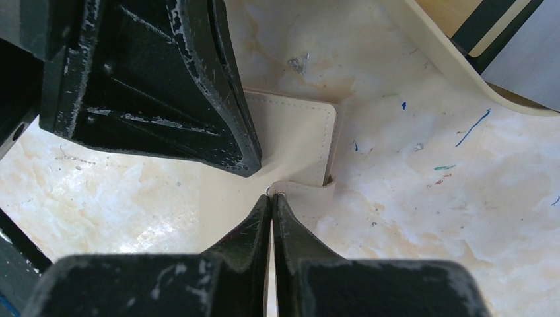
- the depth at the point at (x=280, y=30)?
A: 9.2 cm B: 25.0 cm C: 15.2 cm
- C: 15.2 cm
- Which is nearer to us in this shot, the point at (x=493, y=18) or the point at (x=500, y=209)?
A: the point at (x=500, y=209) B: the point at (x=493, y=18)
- B: the point at (x=493, y=18)
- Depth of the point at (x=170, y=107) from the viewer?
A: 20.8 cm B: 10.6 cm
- B: 10.6 cm
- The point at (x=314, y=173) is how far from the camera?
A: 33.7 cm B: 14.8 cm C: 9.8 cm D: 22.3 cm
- B: 14.8 cm
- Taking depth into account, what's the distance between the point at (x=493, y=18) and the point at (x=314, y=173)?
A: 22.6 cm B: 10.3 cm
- B: 10.3 cm
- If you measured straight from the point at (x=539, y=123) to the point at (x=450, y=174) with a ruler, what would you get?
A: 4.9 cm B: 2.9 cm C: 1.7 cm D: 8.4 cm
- A: 4.9 cm
